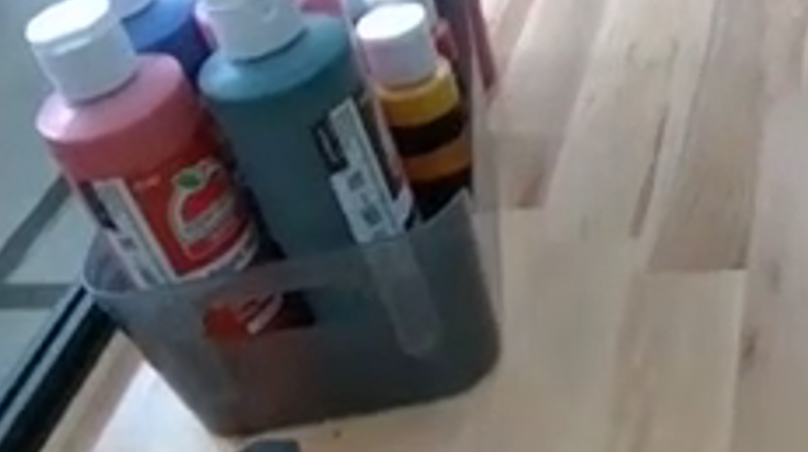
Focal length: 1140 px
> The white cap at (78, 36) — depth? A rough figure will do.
About 34 cm.
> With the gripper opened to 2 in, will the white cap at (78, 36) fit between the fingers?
Yes
